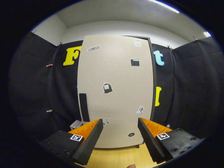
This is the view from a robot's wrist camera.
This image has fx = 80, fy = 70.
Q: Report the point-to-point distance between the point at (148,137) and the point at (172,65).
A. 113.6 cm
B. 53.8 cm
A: A. 113.6 cm
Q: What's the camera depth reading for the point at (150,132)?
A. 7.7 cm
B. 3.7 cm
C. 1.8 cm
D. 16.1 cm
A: A. 7.7 cm
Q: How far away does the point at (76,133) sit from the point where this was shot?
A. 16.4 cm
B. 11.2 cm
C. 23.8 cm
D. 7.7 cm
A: D. 7.7 cm
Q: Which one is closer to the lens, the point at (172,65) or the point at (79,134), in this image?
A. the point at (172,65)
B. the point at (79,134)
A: B. the point at (79,134)
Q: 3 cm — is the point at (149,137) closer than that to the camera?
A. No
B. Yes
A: A. No
